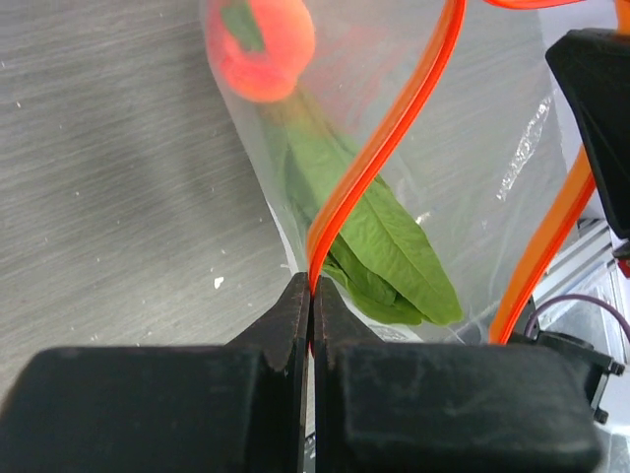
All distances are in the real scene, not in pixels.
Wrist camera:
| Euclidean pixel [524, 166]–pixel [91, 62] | 0.505 metres |
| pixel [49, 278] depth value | 0.288 metres |
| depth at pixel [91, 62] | 0.288 metres |
